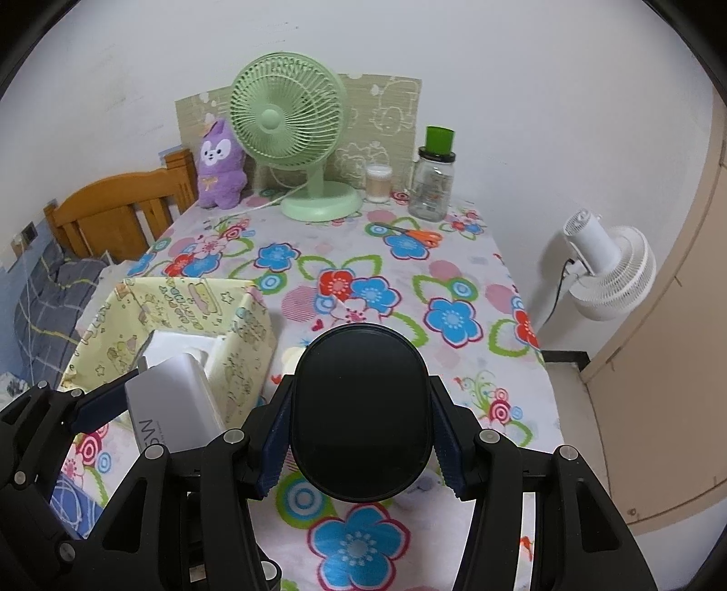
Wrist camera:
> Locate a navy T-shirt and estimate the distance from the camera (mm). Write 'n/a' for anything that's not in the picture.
n/a
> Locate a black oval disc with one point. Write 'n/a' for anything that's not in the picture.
<361, 418>
